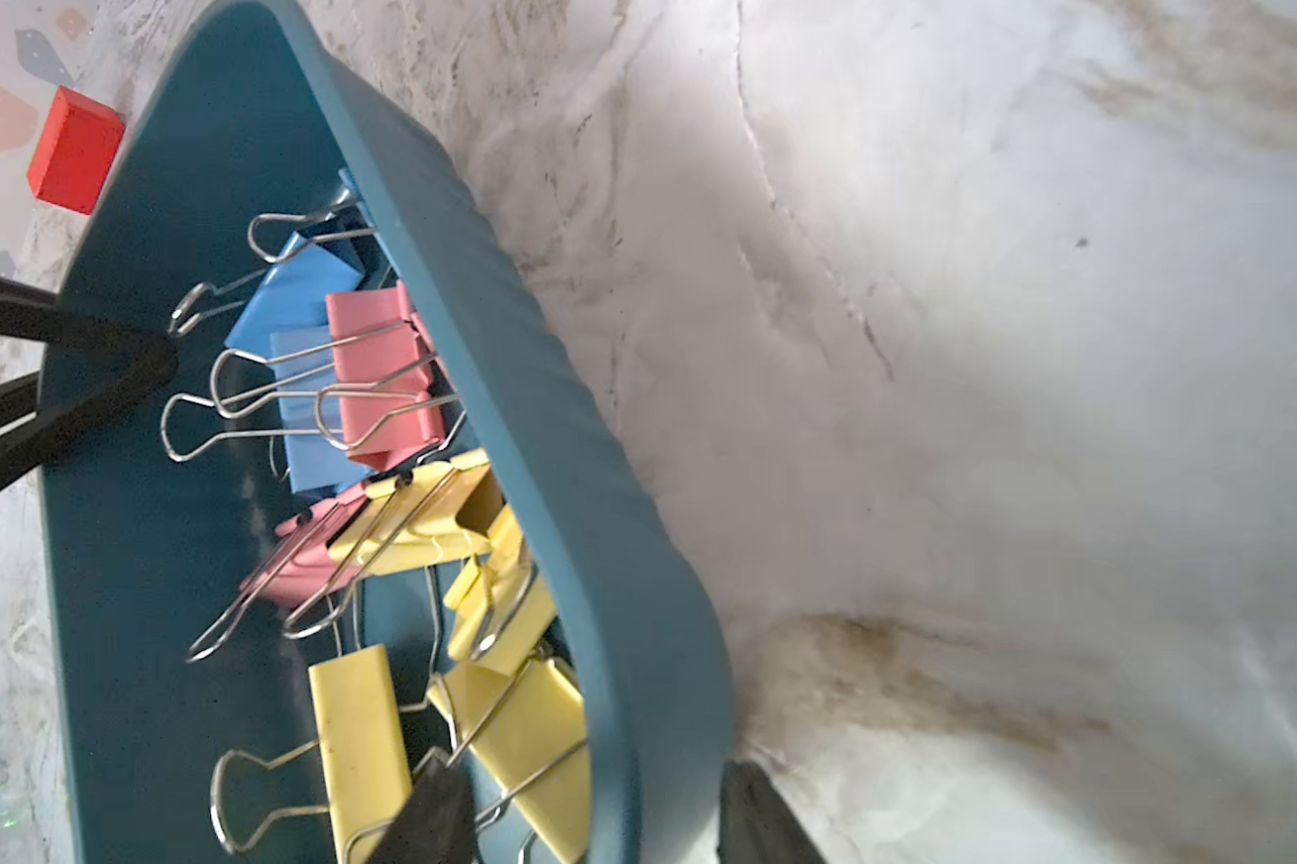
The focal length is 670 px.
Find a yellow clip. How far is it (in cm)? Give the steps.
Pixel: (461, 492)
Endpoints: (404, 485), (427, 564)
Apparent size = √((427 - 404)² + (564 - 485)²) = 82 px
Actual size ≈ 2.1 cm
Depth = focal length × actual size / apparent size = 670 × 2.1 / 82 = 17.2 cm
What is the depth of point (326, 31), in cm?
27.6
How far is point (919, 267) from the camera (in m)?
0.133
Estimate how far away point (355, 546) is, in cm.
18.4
